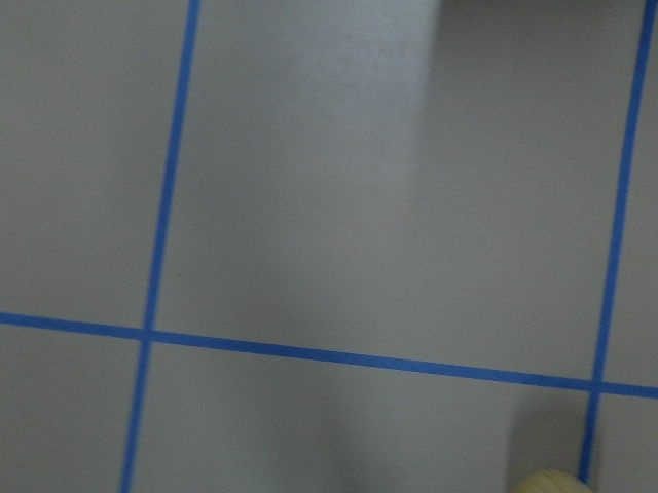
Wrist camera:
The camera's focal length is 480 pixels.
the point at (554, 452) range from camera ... 0.420 meters
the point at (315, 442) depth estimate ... 0.421 meters
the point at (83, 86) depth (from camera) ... 0.421 meters
